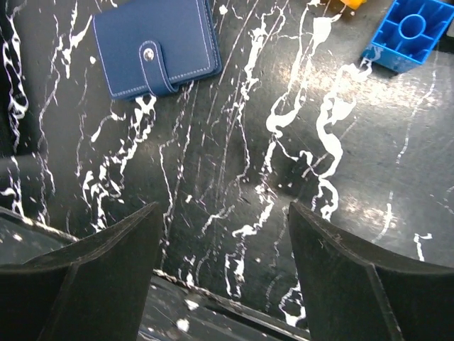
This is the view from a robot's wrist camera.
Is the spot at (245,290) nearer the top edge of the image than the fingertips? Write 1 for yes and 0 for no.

0.

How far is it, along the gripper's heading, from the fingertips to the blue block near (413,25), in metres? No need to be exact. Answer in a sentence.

The approach-axis offset between the TCP and the blue block near (413,25) is 0.09m.

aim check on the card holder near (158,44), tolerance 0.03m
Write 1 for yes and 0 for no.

0

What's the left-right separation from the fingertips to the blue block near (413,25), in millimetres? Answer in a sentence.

The side-to-side move that centers the gripper on the blue block near (413,25) is 111mm to the right.

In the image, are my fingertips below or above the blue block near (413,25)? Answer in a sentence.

In the image, the fingertips are below the blue block near (413,25).

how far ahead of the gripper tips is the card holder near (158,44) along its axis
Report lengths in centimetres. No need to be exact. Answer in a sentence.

The approach depth from the fingertips to the card holder near (158,44) is about 14cm.

